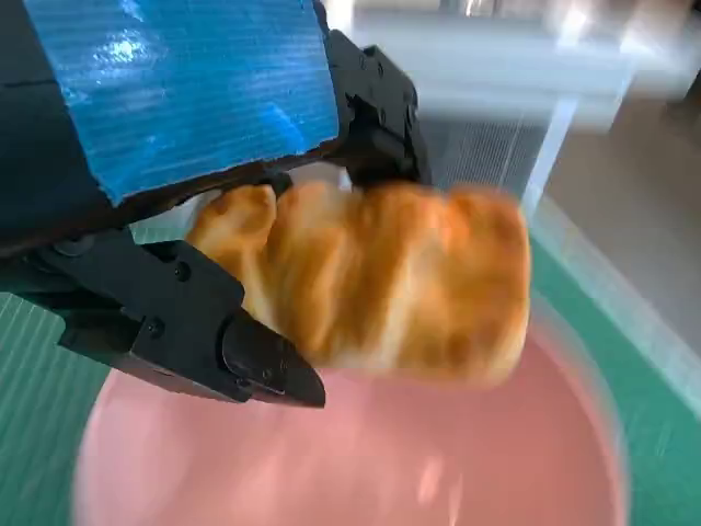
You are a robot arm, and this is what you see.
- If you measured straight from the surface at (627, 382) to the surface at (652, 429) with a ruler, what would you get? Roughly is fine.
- 0.03 meters
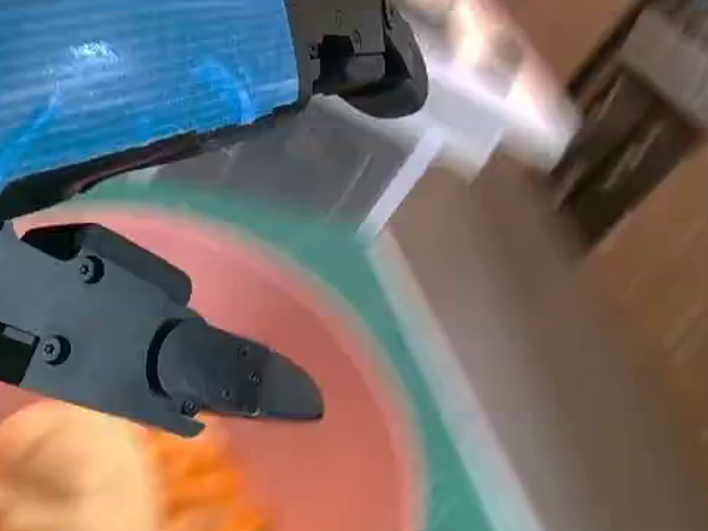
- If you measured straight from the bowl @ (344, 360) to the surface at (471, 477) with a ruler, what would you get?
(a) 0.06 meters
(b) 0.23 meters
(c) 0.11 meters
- (b)
